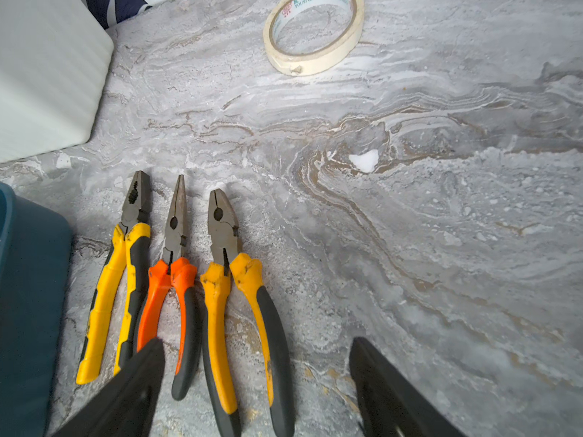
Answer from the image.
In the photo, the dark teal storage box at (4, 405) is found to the left of the gripper.
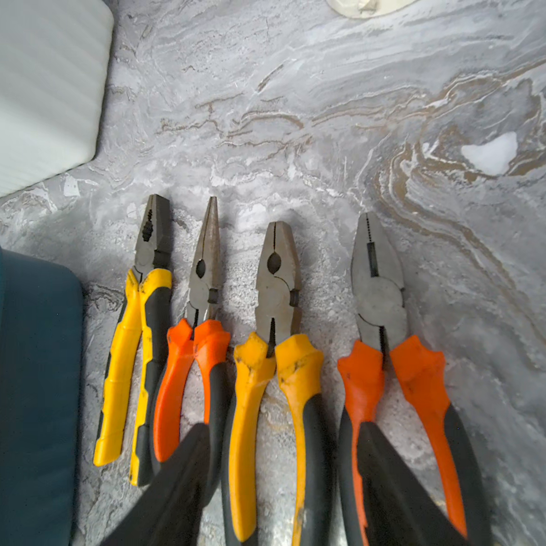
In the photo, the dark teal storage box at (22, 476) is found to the left of the gripper.
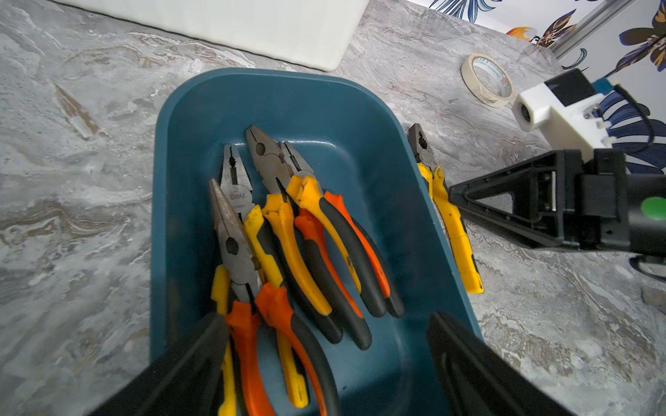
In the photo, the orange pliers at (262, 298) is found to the left of the gripper.
